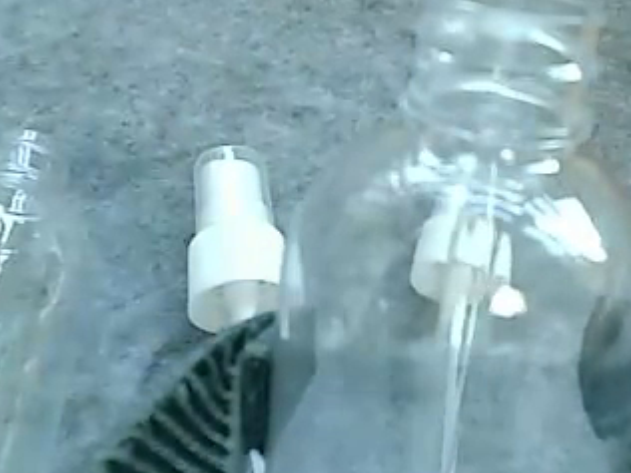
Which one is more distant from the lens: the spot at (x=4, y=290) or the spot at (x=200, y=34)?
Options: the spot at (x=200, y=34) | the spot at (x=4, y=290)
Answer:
the spot at (x=200, y=34)
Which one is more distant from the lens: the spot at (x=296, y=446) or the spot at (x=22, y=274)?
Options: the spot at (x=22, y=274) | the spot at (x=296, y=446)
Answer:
the spot at (x=22, y=274)
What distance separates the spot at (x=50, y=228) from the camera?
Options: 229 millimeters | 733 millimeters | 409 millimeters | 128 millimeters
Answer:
229 millimeters
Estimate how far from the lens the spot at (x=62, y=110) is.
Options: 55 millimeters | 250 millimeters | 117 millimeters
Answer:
250 millimeters
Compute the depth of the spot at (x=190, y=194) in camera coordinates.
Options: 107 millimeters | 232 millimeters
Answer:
232 millimeters
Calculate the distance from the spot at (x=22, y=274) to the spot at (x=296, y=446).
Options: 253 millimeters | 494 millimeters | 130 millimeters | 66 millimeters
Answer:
130 millimeters
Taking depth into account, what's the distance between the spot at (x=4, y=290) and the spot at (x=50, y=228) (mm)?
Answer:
18 millimeters
